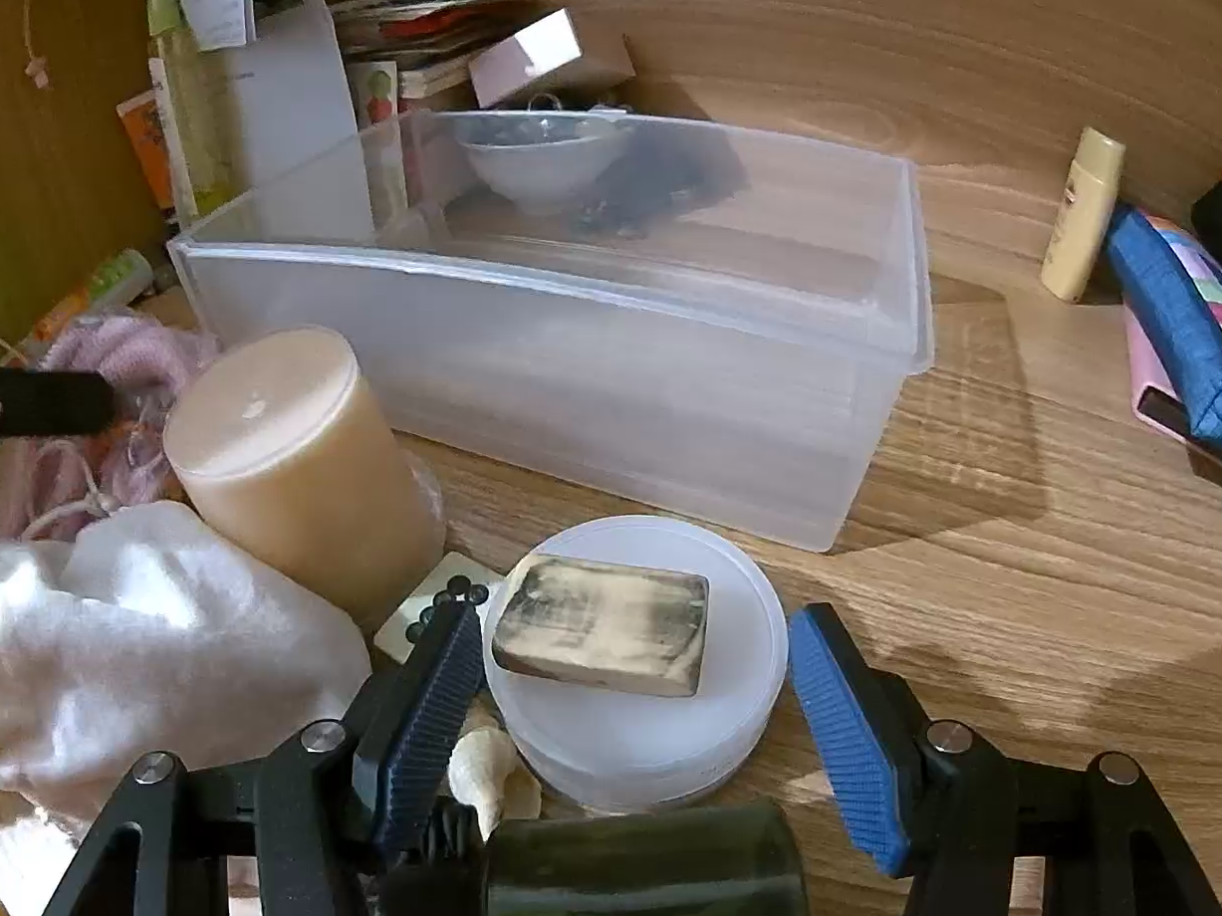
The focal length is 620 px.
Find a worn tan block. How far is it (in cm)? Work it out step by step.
Pixel: (602, 624)
Endpoints: (499, 612), (705, 638)
Apparent size = √((705 - 499)² + (638 - 612)²) = 208 px
Actual size ≈ 4.2 cm
Distance = focal length × actual size / apparent size = 620 × 4.2 / 208 = 12.5 cm
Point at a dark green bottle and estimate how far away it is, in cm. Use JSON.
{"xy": [641, 908], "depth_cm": 7.9}
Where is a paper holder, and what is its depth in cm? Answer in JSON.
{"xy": [293, 102], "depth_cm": 28.1}
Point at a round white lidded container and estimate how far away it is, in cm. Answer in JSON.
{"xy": [641, 729], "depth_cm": 11.0}
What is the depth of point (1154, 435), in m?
0.204
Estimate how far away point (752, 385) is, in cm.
13.6
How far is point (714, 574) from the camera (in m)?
0.132
